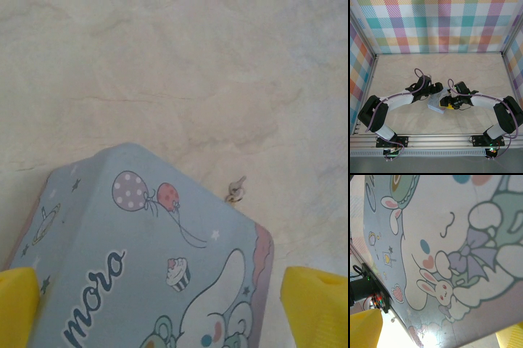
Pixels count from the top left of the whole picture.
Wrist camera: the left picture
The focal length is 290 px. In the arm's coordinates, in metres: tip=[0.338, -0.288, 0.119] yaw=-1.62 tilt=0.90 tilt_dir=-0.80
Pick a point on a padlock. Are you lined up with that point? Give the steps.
Padlock: at (235, 191)
Going straight down, the gripper lands at: (123, 273)
Gap right in the image ≈ 0.174 m
Gap up in the image ≈ 0.047 m
Image right, in the arm's axes = (cos(yaw), sin(yaw)) = (cos(-1.62), sin(-1.62)) = (-0.049, -0.999)
Image up, in the arm's axes = (-sin(yaw), cos(yaw)) = (0.999, -0.049)
Move = gap right · image right + gap up · image up = 0.174 · (-0.049, -0.999) + 0.047 · (0.999, -0.049) = (0.038, -0.176) m
New position = tip + move = (0.338, -0.288) + (0.038, -0.176) = (0.376, -0.464) m
Distance to move = √(0.038² + (-0.176)²) = 0.180 m
Lined up (within 0.02 m)? 0.180 ≥ 0.02, so no
